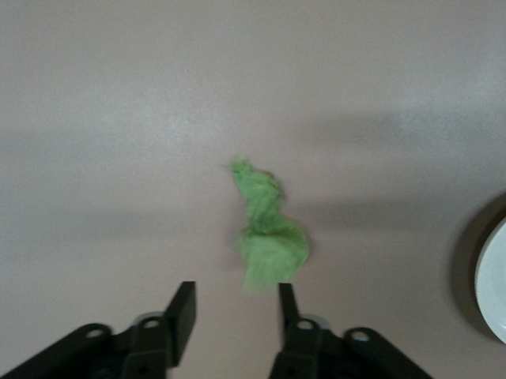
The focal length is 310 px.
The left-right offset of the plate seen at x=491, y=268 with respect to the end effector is 10.5in to the right.
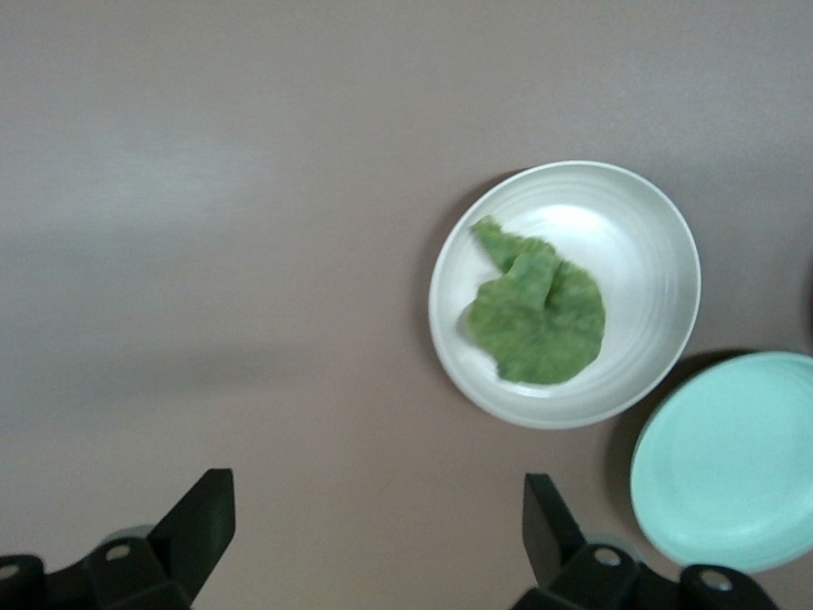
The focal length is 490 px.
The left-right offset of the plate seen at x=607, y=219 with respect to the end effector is 6.2in to the right.
